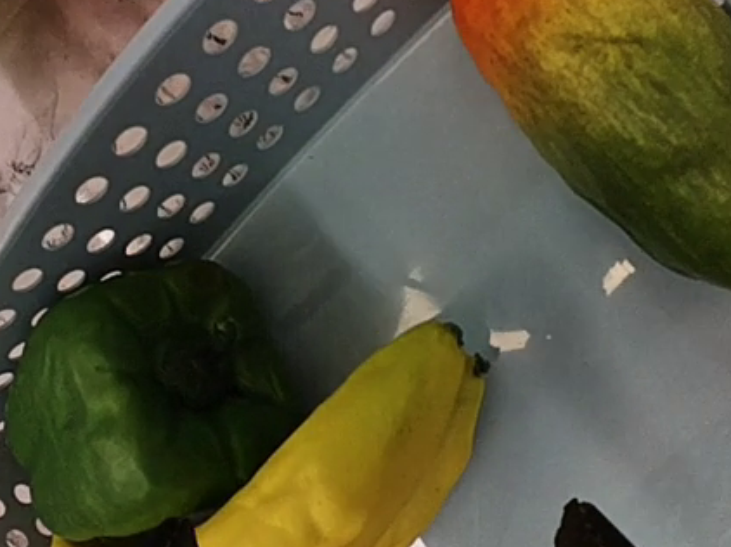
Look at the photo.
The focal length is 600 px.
### Is the green pepper at [135, 398] less than 0.07 m from the camera?
(a) No
(b) Yes
a

### Is the banana at [328, 502] or point [430, 314] the nearer one?
(a) point [430, 314]
(b) the banana at [328, 502]
b

### Is the gap between the camera and point [149, 392] smaller than 0.066 m?
(a) No
(b) Yes
a

### I'm trying to tell which is farther from the camera, point [101, 437] or point [439, 118].
(a) point [101, 437]
(b) point [439, 118]
b

### Point [669, 483] or point [304, 25], which one's closer?
(a) point [669, 483]
(b) point [304, 25]
b

### How far back from the lens is point [399, 120]?
(a) 0.26 m
(b) 0.17 m
b

### So how far is the green pepper at [135, 398] from the banana at [328, 502]?
(a) 0.03 m
(b) 0.05 m
(c) 0.10 m
b

